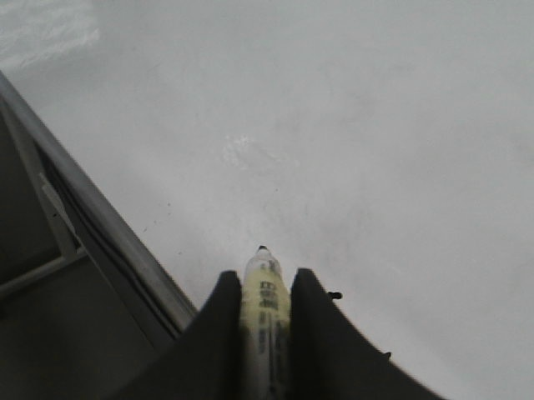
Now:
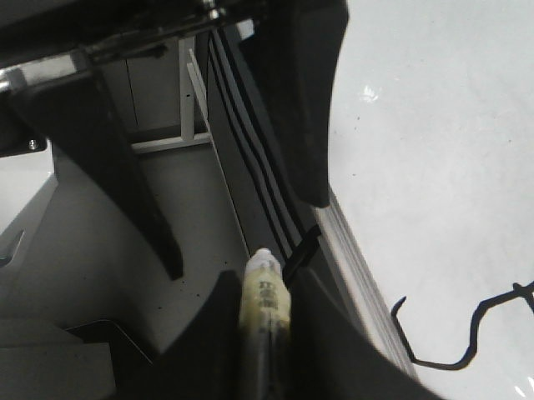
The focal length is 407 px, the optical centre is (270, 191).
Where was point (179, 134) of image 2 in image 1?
[60, 254]
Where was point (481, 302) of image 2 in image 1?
hidden
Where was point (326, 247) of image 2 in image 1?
[177, 327]
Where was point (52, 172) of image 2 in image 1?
out of view
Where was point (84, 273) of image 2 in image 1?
out of view
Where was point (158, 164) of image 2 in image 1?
[46, 293]
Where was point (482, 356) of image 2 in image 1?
hidden
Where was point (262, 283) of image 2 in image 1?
moved
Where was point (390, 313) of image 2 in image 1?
hidden
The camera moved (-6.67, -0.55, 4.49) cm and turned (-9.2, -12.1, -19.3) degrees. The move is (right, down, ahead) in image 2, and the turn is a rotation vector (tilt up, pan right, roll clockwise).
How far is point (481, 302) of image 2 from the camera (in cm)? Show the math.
Match in image 1: hidden, so can't triangulate
Estimated depth ≈ 23.4 cm
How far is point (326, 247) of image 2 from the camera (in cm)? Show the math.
Match in image 1: (177, 327)
Lens distortion: small
With the camera's turn undone = (177, 327) rotated by (9.2, 12.1, 19.3) degrees = (238, 234)
Parallax in x = 238 - 326 = -88 px
Pixels from centre = 238 - 270 = -32 px
Depth = (focal length · move right - pixels from centre · move ahead) / parallax = (407 · (-6.67) - (-32) · 4.49) / (-88) = (-2714.69 - (-143.68)) / (-88) = -2571.01 / (-88) = 29.2 cm
